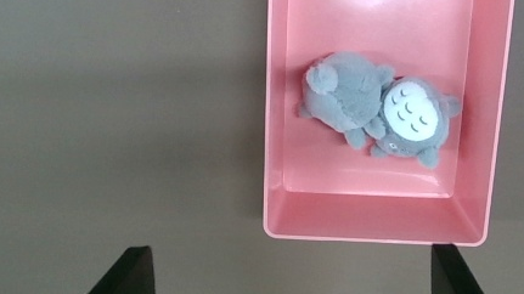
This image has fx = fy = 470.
[INFO] horizontal and vertical fingertip correction for the pink rectangular plastic bin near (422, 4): right 13 centimetres / up 11 centimetres
[INFO] required lateral move for the grey plush toy near (343, 85): right
[INFO] jaw tips to the pink rectangular plastic bin forward along the gripper's axis: 40 centimetres
[INFO] forward reach from fingertips to the grey plush toy near (343, 85): 34 centimetres
